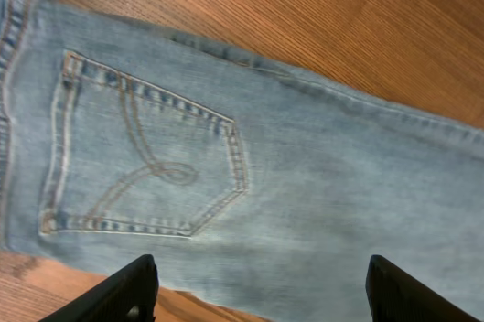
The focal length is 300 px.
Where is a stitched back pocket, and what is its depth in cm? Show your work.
Location: (147, 177)
Edge pixels: (52, 142), (244, 164)
Span in the image = √((244 − 52)² + (164 − 142)²) = 193 px
Physical span ≈ 16.1 cm
Distance from the camera = focal length × physical span / span in the image = 300 × 16.1 / 193 = 25.0 cm
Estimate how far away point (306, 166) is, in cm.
28.1
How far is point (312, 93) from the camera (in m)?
0.269
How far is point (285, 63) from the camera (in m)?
0.260
